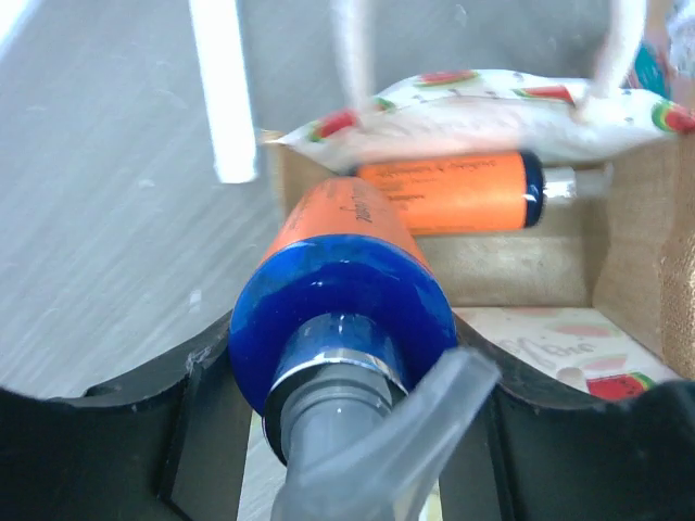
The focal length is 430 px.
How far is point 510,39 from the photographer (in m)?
0.32

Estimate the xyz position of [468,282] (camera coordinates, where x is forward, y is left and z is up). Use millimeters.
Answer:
(352, -100, -17)

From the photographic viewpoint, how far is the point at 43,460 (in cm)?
4.6

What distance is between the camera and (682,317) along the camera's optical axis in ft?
0.64

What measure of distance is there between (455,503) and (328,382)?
50mm

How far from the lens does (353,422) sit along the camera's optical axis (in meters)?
0.08

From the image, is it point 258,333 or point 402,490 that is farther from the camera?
point 258,333

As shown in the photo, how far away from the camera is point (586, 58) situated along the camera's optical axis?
1.030ft

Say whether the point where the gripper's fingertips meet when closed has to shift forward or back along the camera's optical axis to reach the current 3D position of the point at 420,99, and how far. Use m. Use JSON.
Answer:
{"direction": "forward", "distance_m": 0.077}

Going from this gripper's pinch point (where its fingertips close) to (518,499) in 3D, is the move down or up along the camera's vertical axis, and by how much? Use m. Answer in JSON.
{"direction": "down", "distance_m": 0.023}

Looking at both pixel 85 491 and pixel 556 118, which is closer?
pixel 85 491

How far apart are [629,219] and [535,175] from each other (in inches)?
2.46

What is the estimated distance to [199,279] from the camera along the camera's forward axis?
414mm

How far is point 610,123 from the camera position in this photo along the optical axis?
8.22 inches

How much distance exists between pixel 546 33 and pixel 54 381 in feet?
1.95

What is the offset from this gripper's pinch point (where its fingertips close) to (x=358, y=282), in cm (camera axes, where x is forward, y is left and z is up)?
(-4.7, -0.5, 1.2)

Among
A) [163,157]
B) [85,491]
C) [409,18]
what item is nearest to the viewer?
[85,491]

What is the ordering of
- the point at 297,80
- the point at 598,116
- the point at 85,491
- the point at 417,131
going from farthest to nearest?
the point at 297,80 > the point at 417,131 > the point at 598,116 > the point at 85,491

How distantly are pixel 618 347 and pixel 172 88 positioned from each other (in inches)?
16.27

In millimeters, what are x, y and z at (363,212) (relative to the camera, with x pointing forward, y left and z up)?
(142, -5, 17)

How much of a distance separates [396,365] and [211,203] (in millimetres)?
344

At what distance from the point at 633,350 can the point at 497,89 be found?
16.5 cm

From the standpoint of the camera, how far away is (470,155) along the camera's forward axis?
30.4 centimetres

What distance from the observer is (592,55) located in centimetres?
31.3

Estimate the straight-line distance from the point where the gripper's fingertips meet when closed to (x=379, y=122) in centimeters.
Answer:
13.1

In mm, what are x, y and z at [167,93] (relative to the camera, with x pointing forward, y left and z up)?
(395, 168, 158)

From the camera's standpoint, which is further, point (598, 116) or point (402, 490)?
point (598, 116)
